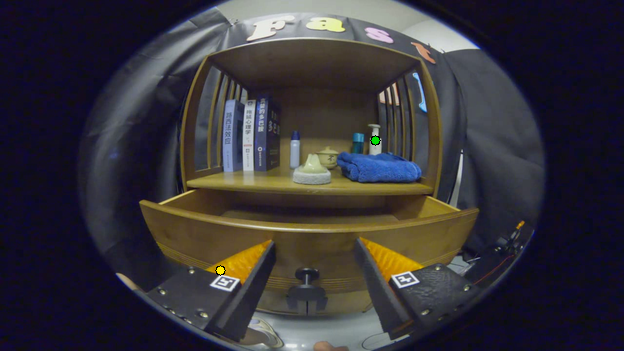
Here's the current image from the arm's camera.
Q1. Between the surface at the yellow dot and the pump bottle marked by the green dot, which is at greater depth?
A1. The pump bottle marked by the green dot is farther.

